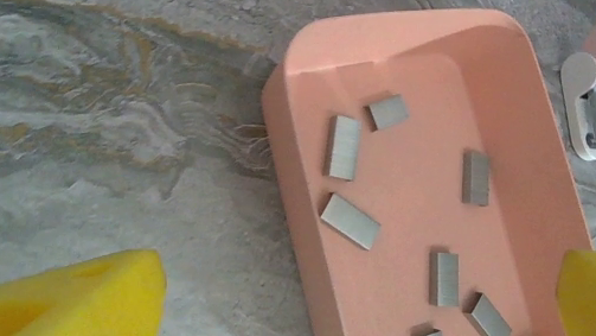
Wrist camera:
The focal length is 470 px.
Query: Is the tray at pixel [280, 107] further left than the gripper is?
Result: Yes
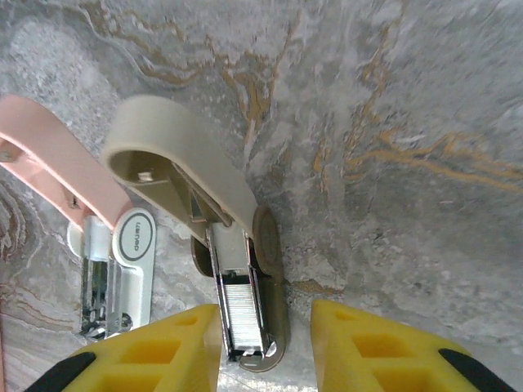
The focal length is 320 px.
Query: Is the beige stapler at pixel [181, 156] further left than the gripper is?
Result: Yes
